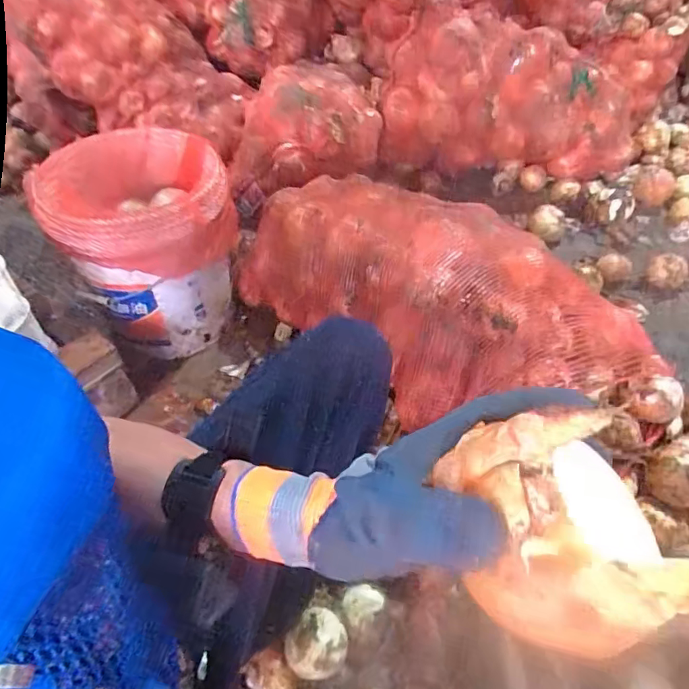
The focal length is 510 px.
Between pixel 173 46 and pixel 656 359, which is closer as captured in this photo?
pixel 656 359

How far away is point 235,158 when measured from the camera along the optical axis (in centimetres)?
115.5

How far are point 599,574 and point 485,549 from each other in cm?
4.1

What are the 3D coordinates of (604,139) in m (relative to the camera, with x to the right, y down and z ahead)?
(0.639, -0.504, 1.244)

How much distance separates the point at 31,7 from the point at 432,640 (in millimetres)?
1446

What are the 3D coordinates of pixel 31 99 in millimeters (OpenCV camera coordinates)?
(-804, -629, 1299)

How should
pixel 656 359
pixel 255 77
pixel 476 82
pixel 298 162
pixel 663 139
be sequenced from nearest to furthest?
1. pixel 656 359
2. pixel 298 162
3. pixel 476 82
4. pixel 255 77
5. pixel 663 139

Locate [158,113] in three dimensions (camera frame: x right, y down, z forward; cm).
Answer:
(-43.8, -54.2, 118.8)

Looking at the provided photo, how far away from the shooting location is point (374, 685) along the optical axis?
2.063 feet

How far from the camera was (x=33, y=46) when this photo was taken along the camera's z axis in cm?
117.2

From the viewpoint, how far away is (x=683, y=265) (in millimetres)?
1076

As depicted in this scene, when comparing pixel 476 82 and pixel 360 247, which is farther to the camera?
pixel 476 82

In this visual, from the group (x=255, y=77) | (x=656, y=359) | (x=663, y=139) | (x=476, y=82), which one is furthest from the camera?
(x=663, y=139)

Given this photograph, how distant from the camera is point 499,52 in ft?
3.92

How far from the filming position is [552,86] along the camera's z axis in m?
1.24

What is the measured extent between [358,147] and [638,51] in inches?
38.83

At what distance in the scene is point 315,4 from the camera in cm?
147.4

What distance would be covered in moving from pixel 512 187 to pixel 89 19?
1.10 metres

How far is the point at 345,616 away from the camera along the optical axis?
2.121 feet

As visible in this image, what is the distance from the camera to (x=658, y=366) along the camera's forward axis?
76.7 centimetres

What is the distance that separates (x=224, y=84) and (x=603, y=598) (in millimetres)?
1352

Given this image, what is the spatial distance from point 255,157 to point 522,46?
2.308 feet
